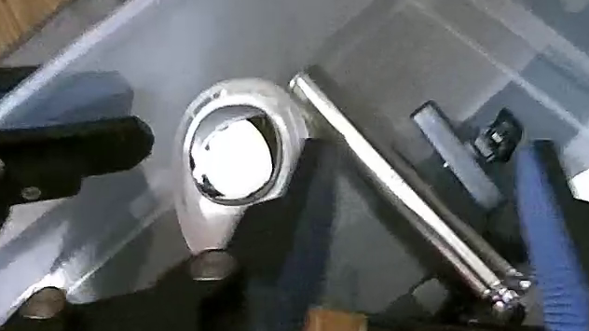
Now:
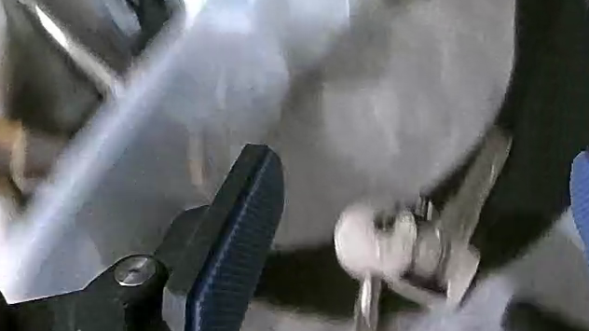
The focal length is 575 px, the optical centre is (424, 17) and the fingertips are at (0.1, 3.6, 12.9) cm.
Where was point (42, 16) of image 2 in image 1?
[346, 139]
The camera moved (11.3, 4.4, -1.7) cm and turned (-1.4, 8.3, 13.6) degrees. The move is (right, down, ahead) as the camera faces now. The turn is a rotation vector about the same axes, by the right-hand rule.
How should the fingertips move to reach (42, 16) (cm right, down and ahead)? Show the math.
Match in image 1: (346, 139)
Lens distortion: too large to triangulate
Depth by eye ≈ 19.7 cm
Right of the camera ≈ -15.6 cm
Down from the camera ≈ -0.1 cm
From the fingertips = (right, down, depth) − fingertips = (-15.6, -0.1, 19.7) − (0.1, 3.6, 12.9) = (-15.7, -3.7, 6.8) cm
Between the fingers? no
